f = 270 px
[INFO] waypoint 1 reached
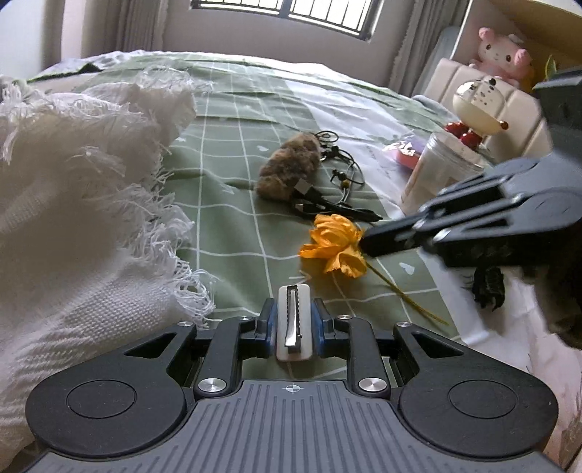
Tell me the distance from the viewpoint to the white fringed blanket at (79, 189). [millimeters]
Around 116 millimeters
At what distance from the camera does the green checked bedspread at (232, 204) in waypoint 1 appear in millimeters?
Around 230 millimeters
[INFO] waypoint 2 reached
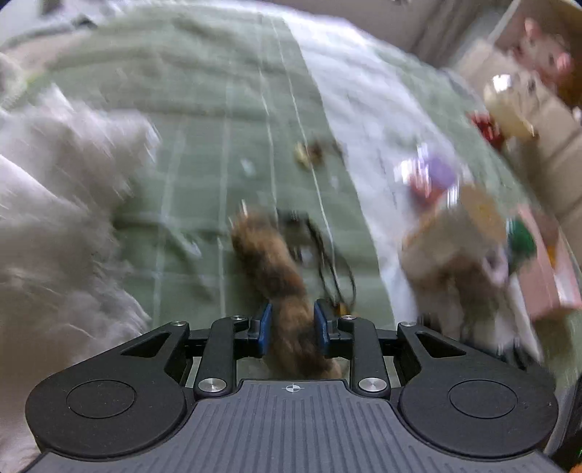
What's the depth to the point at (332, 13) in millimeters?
Around 1377 millimeters
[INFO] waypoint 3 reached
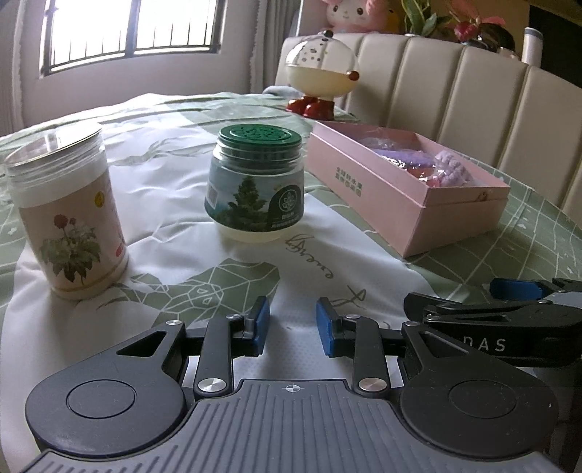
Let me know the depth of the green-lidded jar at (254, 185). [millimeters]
Around 187 millimeters
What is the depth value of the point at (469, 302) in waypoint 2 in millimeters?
Around 272 millimeters
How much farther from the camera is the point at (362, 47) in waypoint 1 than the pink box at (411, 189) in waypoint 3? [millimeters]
1490 millimeters
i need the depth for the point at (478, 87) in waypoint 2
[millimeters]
Around 872 millimeters
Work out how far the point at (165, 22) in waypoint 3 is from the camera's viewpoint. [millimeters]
Around 1325 millimeters
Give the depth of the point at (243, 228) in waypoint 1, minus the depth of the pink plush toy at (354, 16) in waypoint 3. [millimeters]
-744 millimeters
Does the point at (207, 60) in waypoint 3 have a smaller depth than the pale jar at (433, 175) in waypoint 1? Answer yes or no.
No
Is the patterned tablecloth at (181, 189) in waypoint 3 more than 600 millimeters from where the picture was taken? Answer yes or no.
No
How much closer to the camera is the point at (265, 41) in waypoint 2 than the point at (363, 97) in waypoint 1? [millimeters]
285 millimeters
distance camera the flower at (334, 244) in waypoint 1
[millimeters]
Around 189 millimeters
